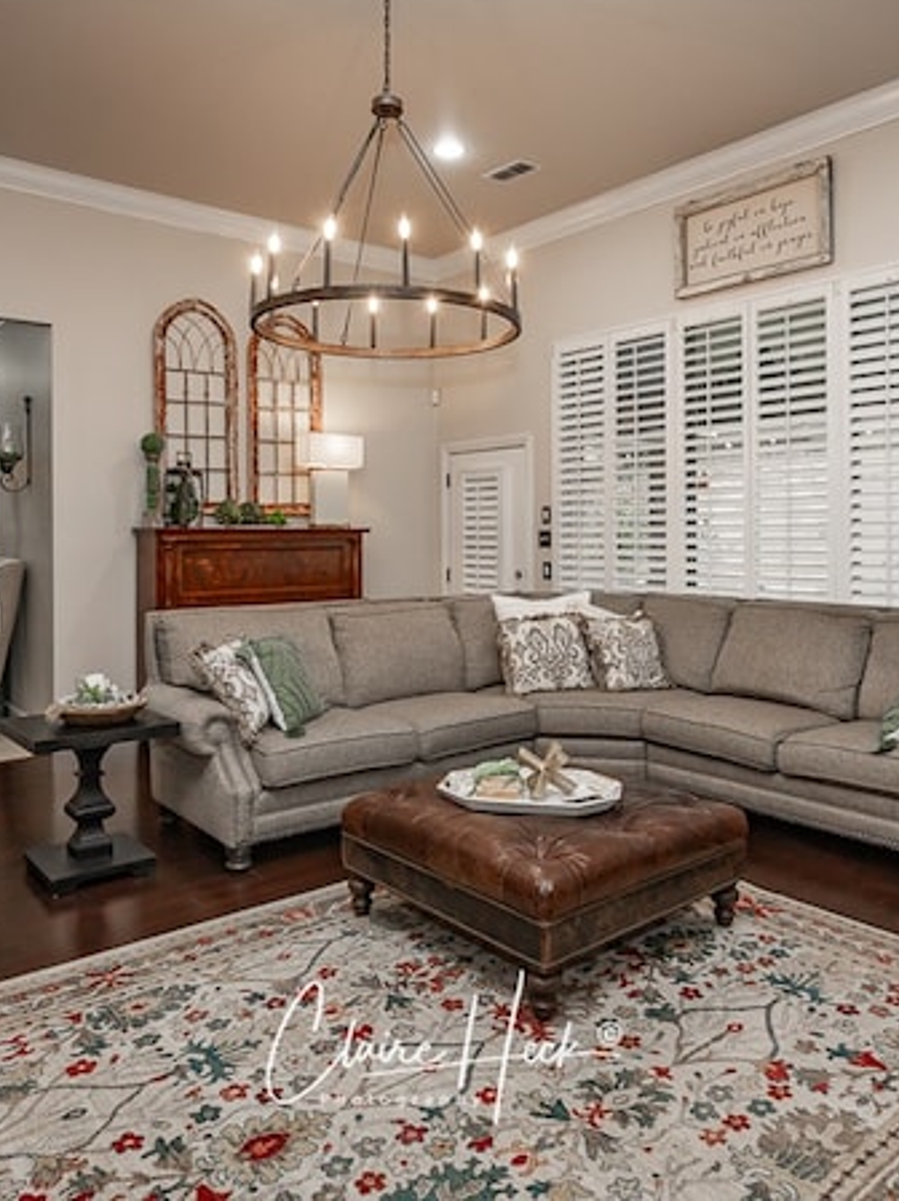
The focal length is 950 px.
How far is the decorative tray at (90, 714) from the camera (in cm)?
356.6
